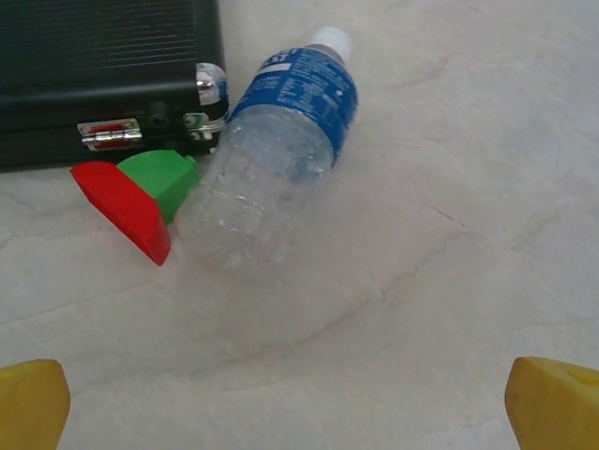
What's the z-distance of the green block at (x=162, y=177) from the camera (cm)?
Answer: 23.3 cm, roughly.
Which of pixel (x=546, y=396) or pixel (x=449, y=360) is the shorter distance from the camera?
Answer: Pixel (x=546, y=396) is nearer.
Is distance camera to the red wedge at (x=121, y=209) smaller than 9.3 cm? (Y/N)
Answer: N
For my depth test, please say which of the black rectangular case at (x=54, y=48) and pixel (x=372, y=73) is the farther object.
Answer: Looks like pixel (x=372, y=73).
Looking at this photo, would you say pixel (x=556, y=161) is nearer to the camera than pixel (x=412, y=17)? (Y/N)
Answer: Y
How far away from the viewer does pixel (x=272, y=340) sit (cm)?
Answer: Around 22.7 cm.
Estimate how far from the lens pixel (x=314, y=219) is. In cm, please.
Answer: It's 26.1 cm away.
